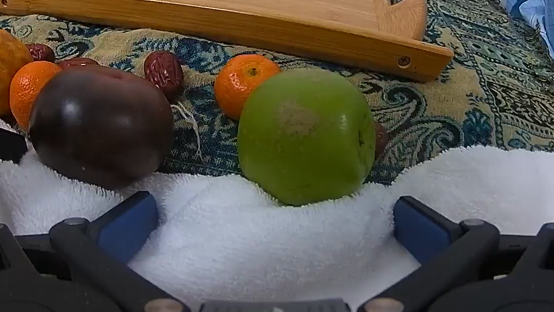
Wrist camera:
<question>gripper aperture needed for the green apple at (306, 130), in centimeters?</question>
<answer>6 centimeters</answer>
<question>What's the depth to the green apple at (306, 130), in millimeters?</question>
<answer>136 millimeters</answer>
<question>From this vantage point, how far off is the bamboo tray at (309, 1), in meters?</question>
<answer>0.31 meters</answer>
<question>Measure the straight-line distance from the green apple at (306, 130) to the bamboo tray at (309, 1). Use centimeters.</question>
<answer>20 centimeters</answer>
